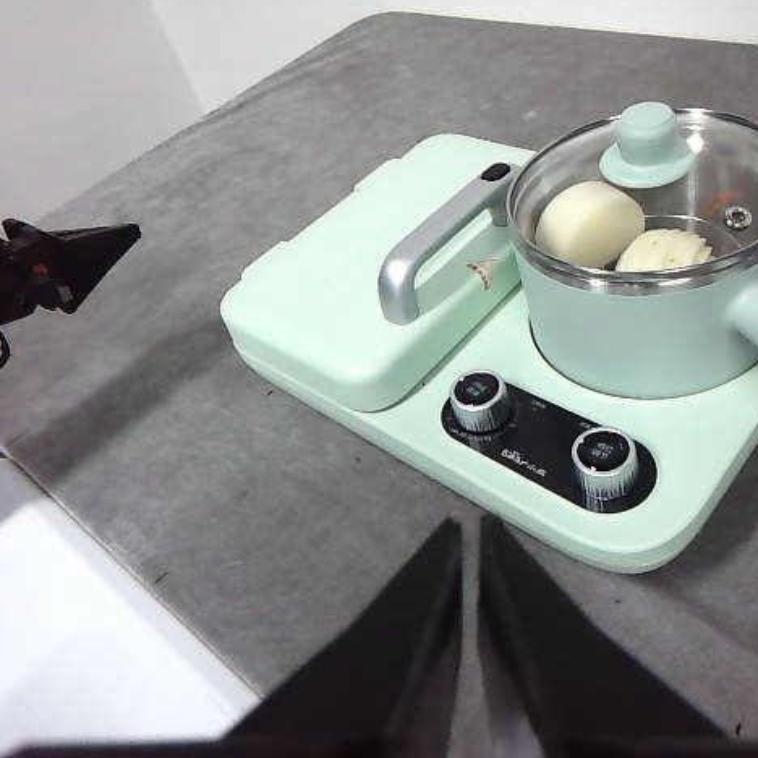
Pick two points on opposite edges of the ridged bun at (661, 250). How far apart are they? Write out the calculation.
Physical size ~ 4.6 cm
Endpoints: (625, 250), (711, 250)
Size in pixels = 711 - 625 = 86 px
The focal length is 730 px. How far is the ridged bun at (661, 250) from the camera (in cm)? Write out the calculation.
Depth = focal length * physical size / size in pixels = 730 * 4.6 / 86 = 39.0 cm
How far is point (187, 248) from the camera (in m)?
0.733
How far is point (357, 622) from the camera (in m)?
0.087
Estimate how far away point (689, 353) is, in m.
0.383
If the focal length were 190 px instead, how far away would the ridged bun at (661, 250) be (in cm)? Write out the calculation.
Depth = focal length * physical size / size in pixels = 190 * 4.6 / 86 = 10.2 cm
